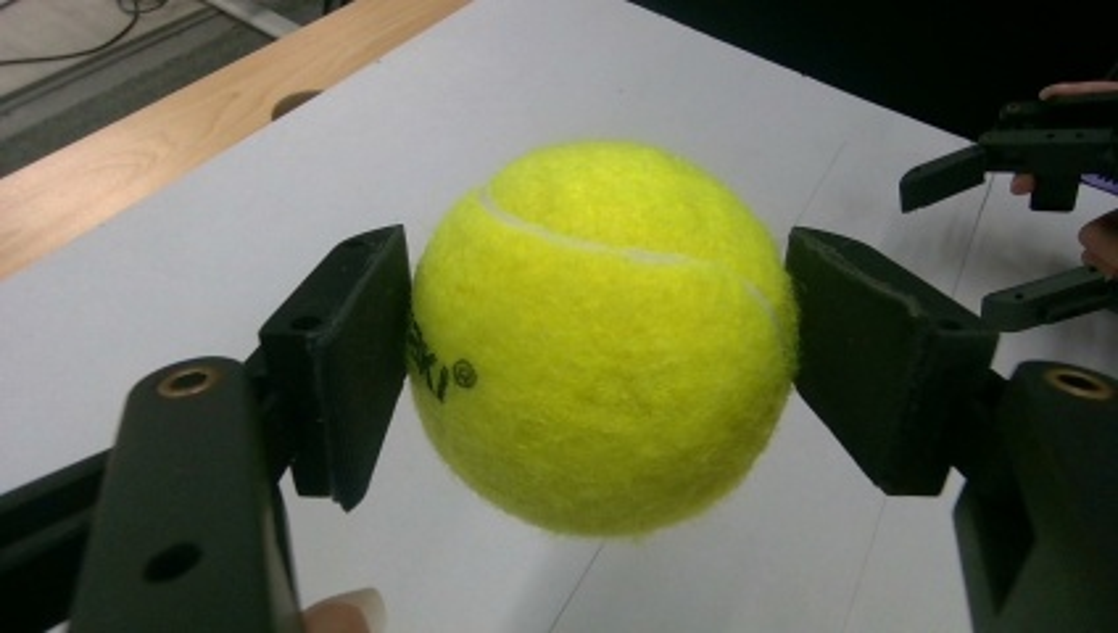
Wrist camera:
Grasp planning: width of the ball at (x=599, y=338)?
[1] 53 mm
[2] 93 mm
[1]
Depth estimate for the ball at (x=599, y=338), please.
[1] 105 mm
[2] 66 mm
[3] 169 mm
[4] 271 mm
[2]
